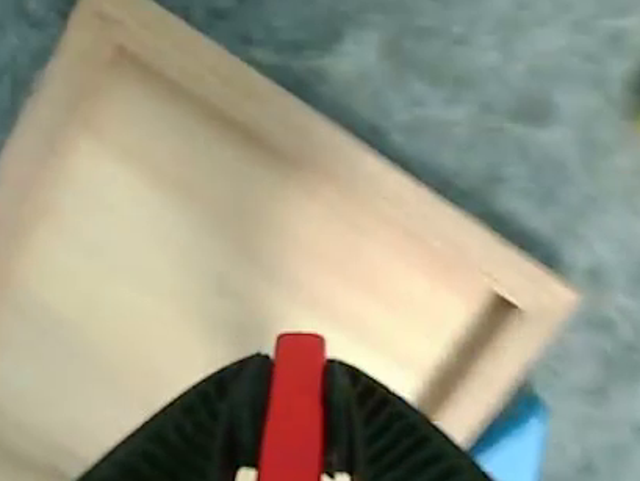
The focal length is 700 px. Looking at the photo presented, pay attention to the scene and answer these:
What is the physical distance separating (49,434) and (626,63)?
15.9 cm

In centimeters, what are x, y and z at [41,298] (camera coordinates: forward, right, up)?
(16.6, -6.5, -1.3)

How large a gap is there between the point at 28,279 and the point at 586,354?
5.19 inches

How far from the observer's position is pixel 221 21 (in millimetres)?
150

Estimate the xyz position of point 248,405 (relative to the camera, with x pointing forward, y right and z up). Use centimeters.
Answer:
(10.7, -1.1, -2.5)

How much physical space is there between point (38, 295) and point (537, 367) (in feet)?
0.39

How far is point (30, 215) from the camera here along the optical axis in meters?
0.15

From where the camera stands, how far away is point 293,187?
0.16m

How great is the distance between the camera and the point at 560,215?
0.16 meters

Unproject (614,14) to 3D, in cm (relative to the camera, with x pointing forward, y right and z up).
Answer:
(14.7, 6.2, 4.7)

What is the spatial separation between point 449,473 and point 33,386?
0.12m

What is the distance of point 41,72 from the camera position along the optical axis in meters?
0.15

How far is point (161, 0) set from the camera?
15.0 cm

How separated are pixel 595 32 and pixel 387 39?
0.04 meters

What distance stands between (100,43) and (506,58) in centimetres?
8.4

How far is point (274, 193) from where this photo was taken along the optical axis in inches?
6.20

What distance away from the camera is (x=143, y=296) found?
0.17 m

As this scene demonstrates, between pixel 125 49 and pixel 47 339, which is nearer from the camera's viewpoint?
pixel 125 49

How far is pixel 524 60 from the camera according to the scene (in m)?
0.15

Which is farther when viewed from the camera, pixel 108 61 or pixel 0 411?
pixel 0 411
